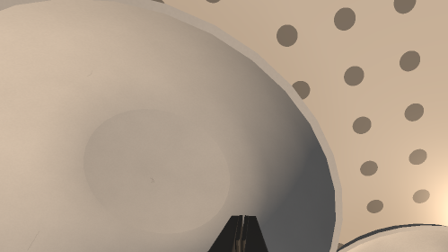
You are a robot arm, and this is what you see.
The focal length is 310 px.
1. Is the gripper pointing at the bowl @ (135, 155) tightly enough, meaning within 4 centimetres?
No.
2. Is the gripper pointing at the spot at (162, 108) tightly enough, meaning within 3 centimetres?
No.
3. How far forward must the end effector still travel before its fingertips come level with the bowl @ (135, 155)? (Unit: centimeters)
3.2
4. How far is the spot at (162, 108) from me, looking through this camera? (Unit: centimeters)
15.5
